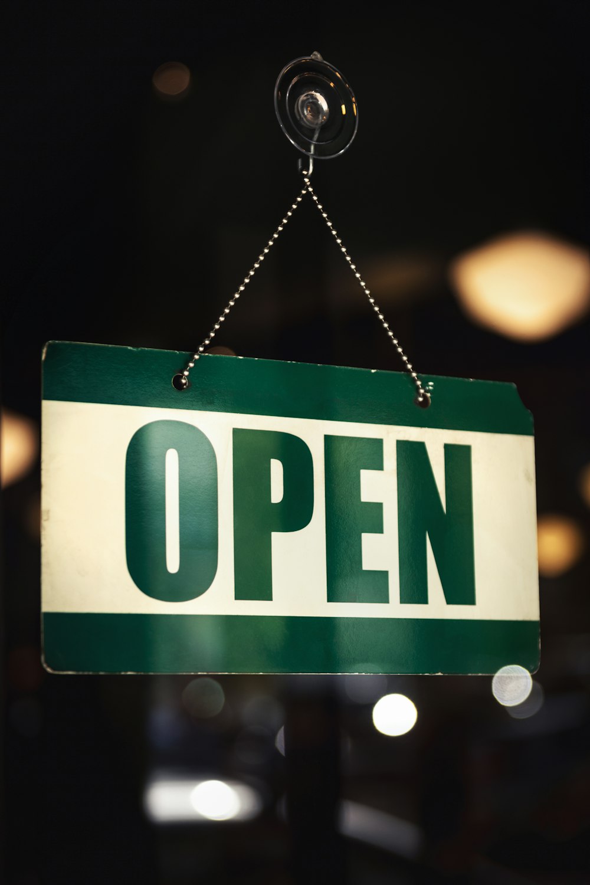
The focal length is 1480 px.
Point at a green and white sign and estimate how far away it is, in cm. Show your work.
Location: (283, 518)
Endpoints: (42, 497), (534, 540)
Apparent size = √((534 − 42)² + (540 − 497)²) = 494 px
Real size ≈ 26.1 cm
Distance from the camera = focal length × real size ÷ apparent size = 1480 × 26.1 ÷ 494 = 78.2 cm
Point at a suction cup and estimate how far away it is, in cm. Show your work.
Location: (315, 107)
Endpoints: (297, 58), (334, 156)
Apparent size = √((334 − 297)² + (156 − 58)²) = 105 px
Real size ≈ 5.8 cm
Distance from the camera = focal length × real size ÷ apparent size = 1480 × 5.8 ÷ 105 = 81.8 cm
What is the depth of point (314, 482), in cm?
79.9
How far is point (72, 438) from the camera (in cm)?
74.3
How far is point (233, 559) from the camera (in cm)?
76.9
